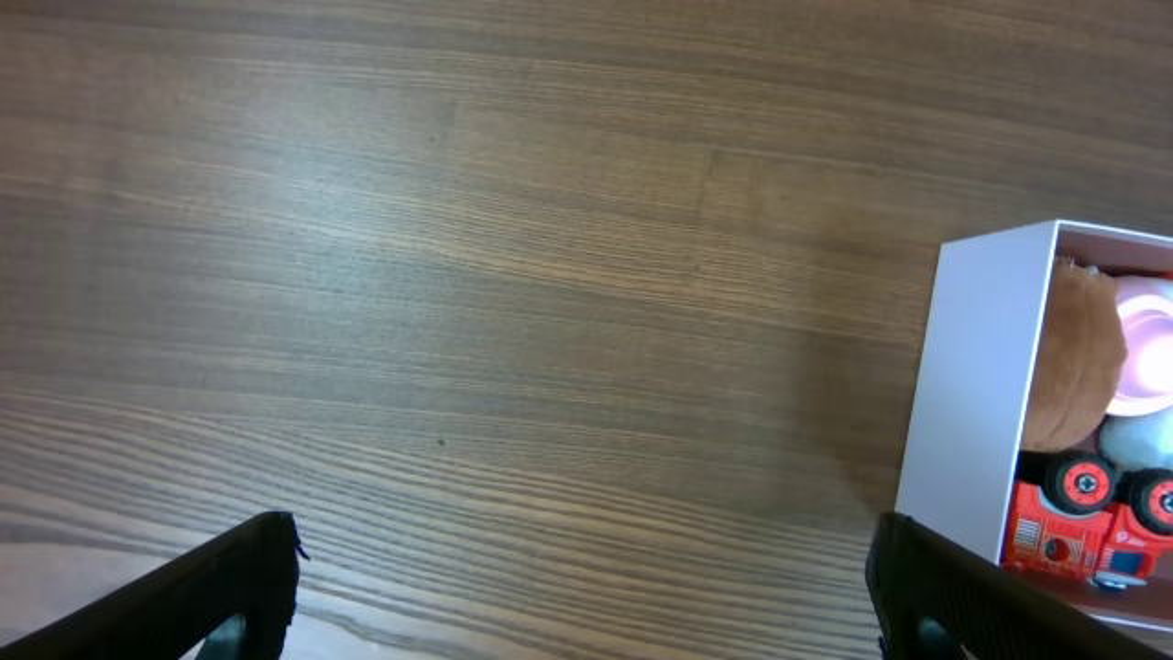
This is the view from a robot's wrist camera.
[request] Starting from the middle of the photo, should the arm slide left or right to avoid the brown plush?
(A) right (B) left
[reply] B
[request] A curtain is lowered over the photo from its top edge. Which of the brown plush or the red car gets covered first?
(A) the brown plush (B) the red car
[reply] A
